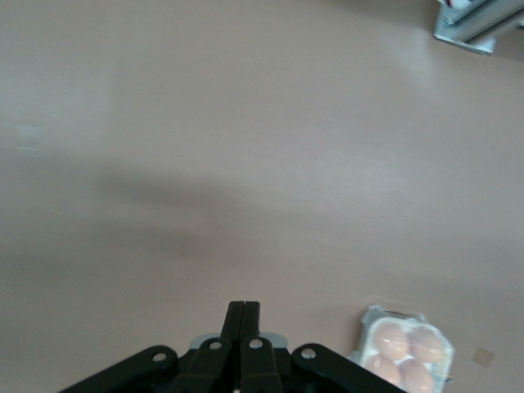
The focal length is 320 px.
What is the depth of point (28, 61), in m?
0.382
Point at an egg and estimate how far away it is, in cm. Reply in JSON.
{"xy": [390, 339], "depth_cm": 39.9}
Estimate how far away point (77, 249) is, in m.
0.410
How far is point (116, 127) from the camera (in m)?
0.397
